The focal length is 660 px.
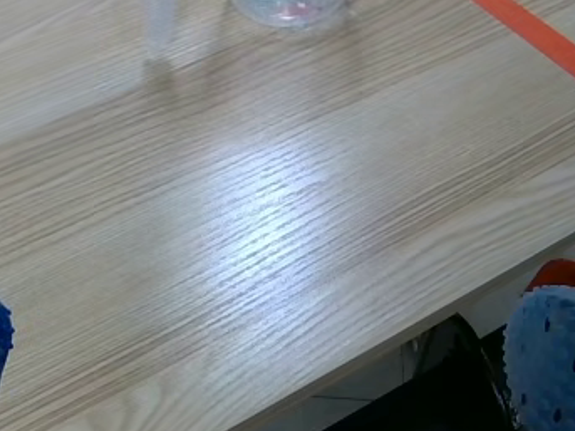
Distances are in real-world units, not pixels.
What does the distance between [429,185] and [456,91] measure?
0.070 m

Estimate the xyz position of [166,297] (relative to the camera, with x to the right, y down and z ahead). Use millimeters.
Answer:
(-54, 37, 291)

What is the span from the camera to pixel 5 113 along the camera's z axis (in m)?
0.360

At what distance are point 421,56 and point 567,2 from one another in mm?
101

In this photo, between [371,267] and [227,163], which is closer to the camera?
[371,267]

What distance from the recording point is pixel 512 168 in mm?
345

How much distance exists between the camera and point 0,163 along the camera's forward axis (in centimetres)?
33.7

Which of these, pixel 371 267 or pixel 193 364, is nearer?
pixel 193 364

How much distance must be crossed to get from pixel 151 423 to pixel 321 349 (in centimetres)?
7.7

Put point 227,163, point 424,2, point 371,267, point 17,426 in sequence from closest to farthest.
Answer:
point 17,426, point 371,267, point 227,163, point 424,2

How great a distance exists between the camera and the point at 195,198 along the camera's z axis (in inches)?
12.86

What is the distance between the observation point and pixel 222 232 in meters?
0.315

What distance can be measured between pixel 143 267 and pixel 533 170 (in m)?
0.197

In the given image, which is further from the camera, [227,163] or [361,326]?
[227,163]

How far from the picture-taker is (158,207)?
0.323 m

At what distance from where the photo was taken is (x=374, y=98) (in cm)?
37.3

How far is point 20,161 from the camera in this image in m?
0.339

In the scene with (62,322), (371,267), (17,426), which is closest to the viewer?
(17,426)

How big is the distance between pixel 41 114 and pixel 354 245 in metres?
0.187

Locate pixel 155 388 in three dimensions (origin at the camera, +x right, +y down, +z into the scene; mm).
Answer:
(-55, 72, 265)

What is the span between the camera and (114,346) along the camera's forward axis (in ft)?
0.904

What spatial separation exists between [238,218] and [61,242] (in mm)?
87

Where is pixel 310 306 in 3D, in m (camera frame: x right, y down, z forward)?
(0.010, 0.040, 0.292)
